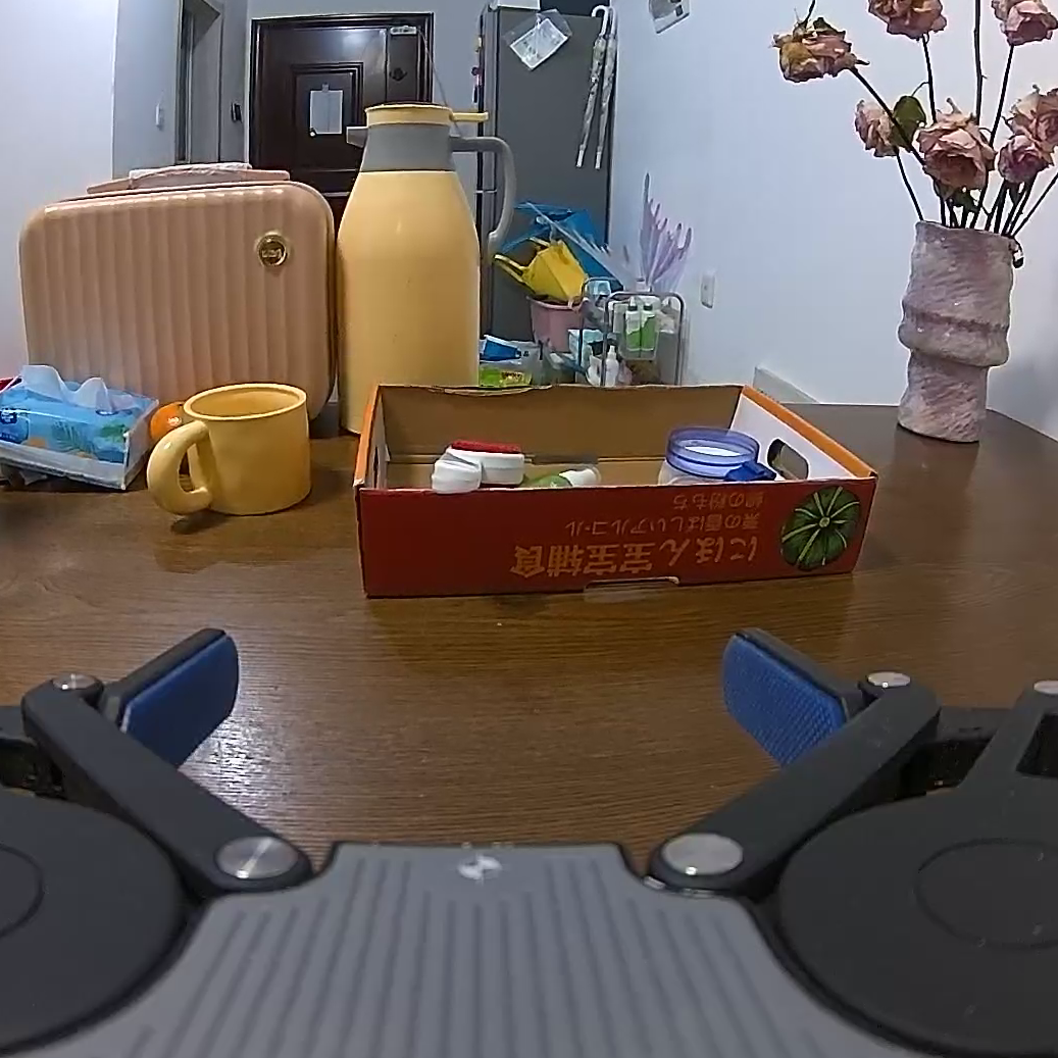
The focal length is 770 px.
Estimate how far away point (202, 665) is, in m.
0.12
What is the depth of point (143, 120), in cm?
278.7
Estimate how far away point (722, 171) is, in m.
1.93
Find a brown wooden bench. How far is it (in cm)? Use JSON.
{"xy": [487, 687], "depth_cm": 36.3}
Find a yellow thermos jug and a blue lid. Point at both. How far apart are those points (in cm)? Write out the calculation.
Yellow thermos jug: at (405, 279), depth: about 67.2 cm
Blue lid: at (711, 454), depth: about 50.3 cm
Gap across the image: about 27.3 cm
Depth gap = 67.2 - 50.3 = 16.9 cm
Total distance = sqrt(gap across the image^2 + depth gap^2) = sqrt(27.3^2 + 16.9^2) = 32.1 cm
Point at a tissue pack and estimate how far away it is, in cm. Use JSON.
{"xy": [66, 432], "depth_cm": 55.3}
